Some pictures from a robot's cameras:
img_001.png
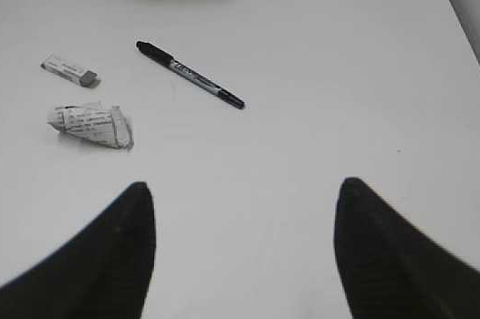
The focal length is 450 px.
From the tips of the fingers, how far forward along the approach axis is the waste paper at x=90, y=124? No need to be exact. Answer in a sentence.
In the pointing direction, the distance still to close between the jaws and the waste paper at x=90, y=124 is 25 centimetres.
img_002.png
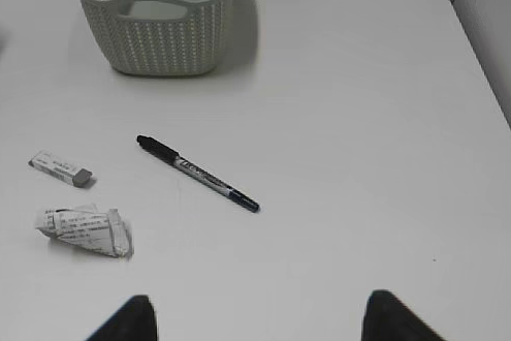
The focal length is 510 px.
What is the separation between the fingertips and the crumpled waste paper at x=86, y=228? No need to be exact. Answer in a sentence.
The crumpled waste paper at x=86, y=228 lies roughly 30 centimetres from the fingertips.
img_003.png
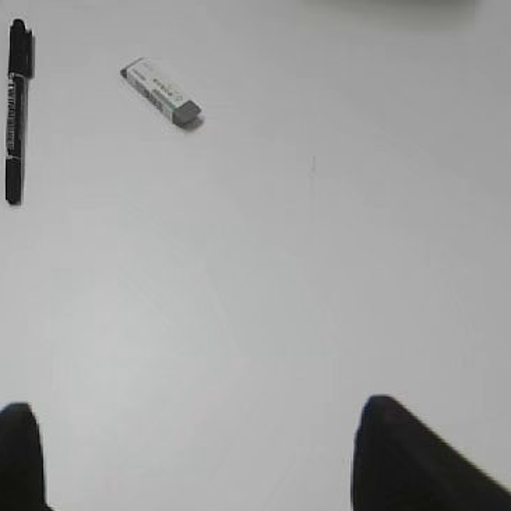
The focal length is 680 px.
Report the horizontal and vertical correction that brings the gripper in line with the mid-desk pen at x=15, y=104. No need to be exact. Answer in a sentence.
The lateral and vertical move bringing the gripper in line with the mid-desk pen at x=15, y=104 is 11 centimetres left and 1 centimetre up.
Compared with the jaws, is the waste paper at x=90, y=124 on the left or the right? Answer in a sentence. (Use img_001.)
In the photo, the waste paper at x=90, y=124 is found to the left of the gripper.
